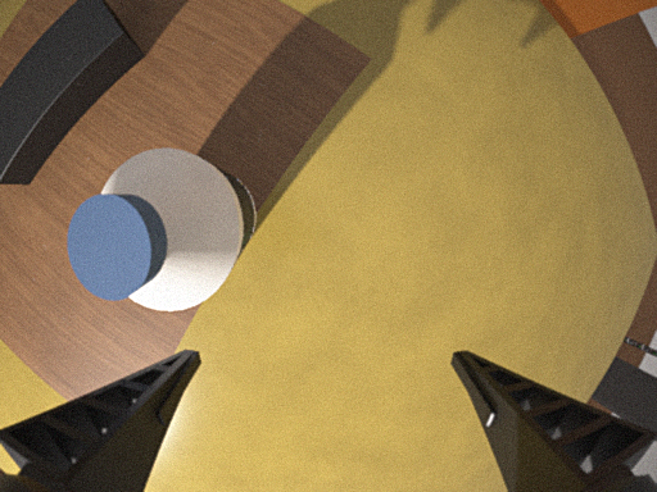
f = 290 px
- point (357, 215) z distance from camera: 0.222 metres
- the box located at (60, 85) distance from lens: 0.123 metres
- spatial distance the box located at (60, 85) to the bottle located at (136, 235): 0.186 metres
